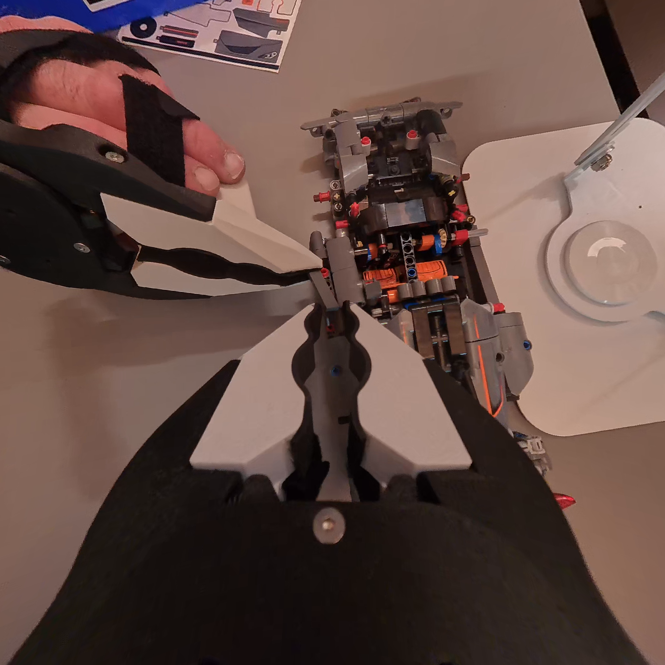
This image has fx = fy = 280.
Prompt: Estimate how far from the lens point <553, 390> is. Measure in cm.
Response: 19.6 centimetres

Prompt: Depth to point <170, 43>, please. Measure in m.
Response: 0.246 metres

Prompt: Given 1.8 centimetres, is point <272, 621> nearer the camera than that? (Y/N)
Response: N

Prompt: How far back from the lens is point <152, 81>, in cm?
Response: 14.6 centimetres

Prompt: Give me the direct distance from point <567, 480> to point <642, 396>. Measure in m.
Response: 0.078 metres

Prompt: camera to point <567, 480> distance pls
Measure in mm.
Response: 191 millimetres

